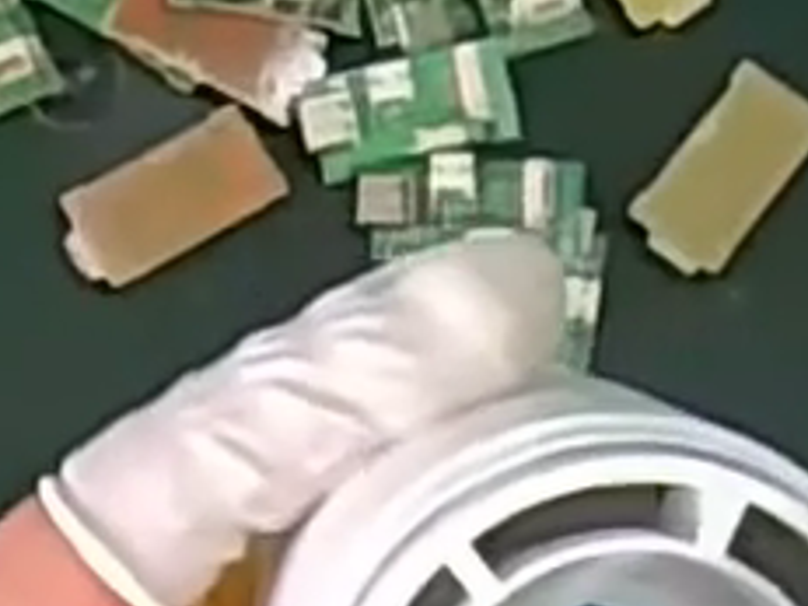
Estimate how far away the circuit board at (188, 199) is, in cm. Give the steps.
Opposite edges: (67, 256), (267, 147)
Physical span ≈ 3.3 cm
Apparent span = √((267 − 67)² + (256 − 147)²) = 228 px
Focal length ≈ 2260 px
Distance = focal length × physical span ÷ apparent span = 2260 × 3.3 ÷ 228 = 32.7 cm
